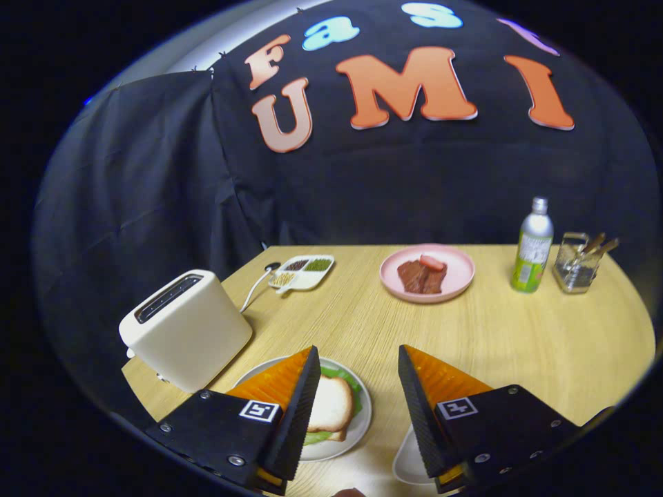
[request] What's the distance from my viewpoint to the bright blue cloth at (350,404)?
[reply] not in view
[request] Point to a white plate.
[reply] (353,425)
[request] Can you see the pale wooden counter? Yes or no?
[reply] yes
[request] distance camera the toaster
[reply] 27.3 centimeters
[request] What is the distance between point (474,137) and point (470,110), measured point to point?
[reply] 9.4 centimeters
